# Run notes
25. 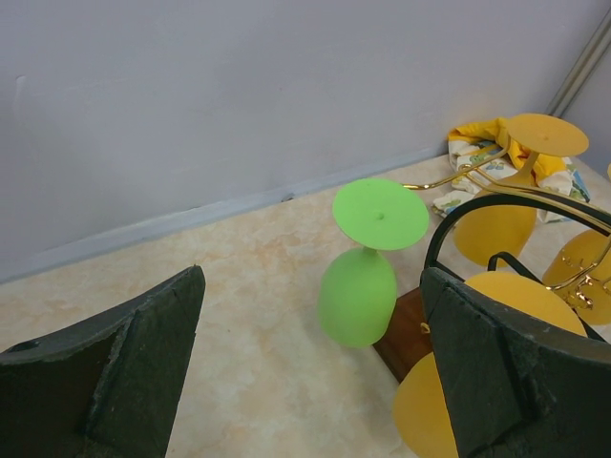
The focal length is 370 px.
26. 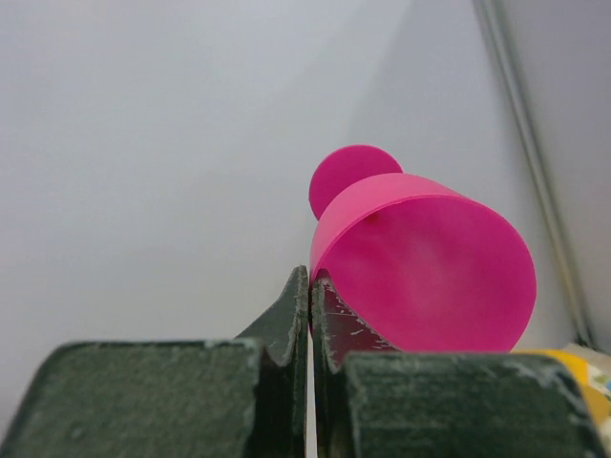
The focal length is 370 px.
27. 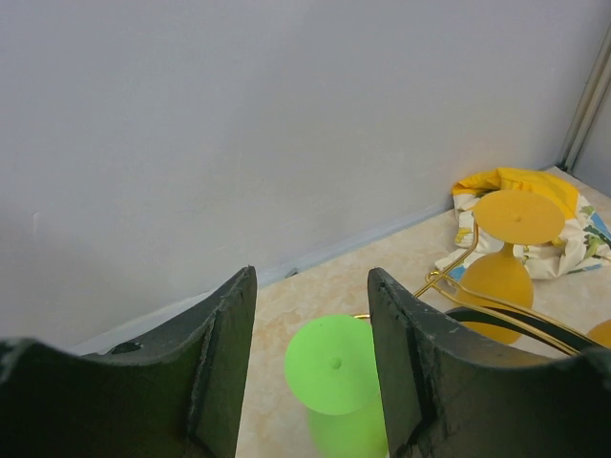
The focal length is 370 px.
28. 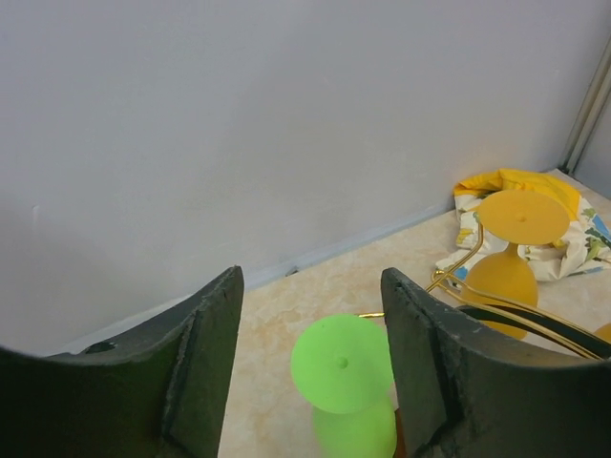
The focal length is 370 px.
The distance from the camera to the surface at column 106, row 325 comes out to 615 millimetres.
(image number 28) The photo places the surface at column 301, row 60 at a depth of 473 millimetres.
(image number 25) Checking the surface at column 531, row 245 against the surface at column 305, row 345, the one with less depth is the surface at column 305, row 345.
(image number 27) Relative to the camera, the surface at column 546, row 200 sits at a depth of 342 millimetres.
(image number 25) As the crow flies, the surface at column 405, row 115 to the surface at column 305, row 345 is 435 millimetres.
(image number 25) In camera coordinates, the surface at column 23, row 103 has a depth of 396 millimetres.
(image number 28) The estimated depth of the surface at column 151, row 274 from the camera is 589 millimetres.
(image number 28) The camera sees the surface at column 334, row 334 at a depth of 281 millimetres.
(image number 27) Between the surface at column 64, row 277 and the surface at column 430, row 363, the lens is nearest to the surface at column 430, row 363.
